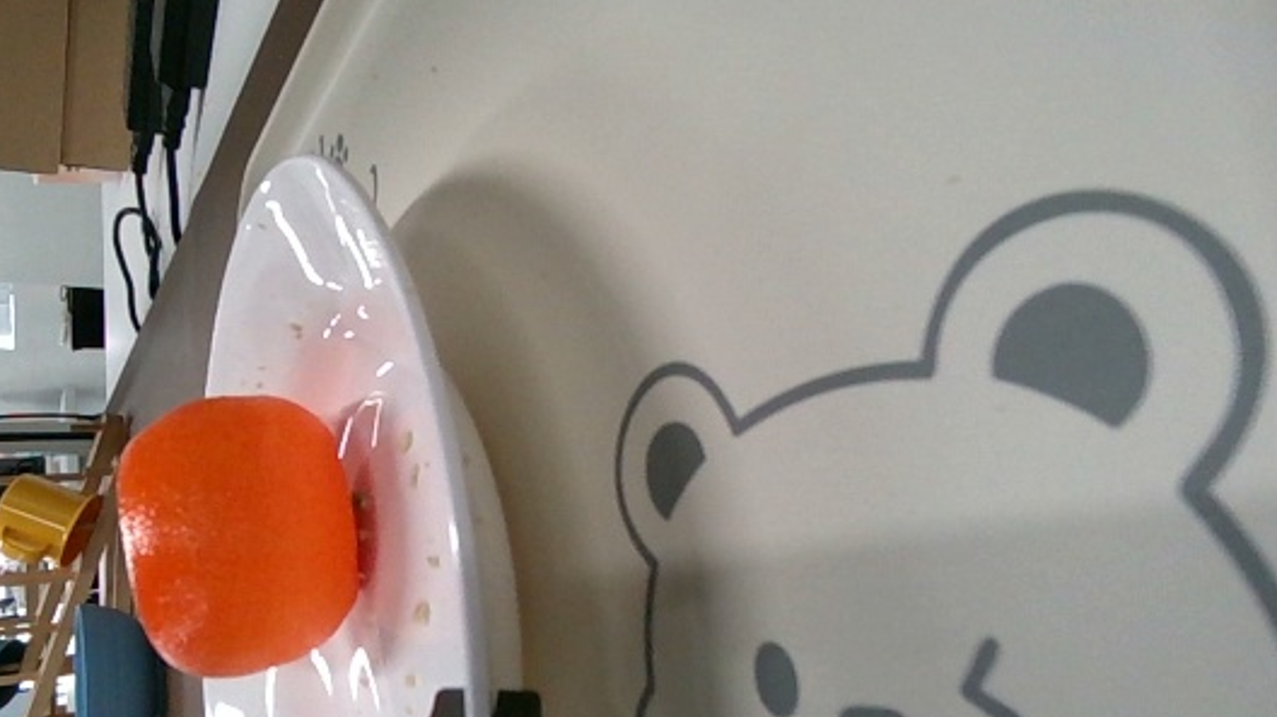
Prompt: Cutting the print down the middle and keeping only the left piece, would you still have most of the plate at (322, 327)?
Response: yes

Prompt: If the orange at (230, 488) were pushed a little toward the right edge of the frame, would it get farther from the centre?
Response: no

Prompt: Which edge of the photo, right or left, is the plate at (322, 327) farther from?
Response: right

